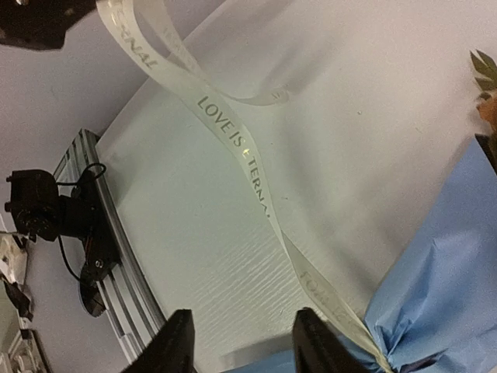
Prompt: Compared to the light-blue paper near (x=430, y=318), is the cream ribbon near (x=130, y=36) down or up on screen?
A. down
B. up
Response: B. up

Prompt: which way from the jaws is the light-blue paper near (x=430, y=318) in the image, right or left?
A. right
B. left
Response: A. right

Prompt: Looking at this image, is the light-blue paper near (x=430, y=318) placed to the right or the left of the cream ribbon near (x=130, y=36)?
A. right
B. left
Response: A. right

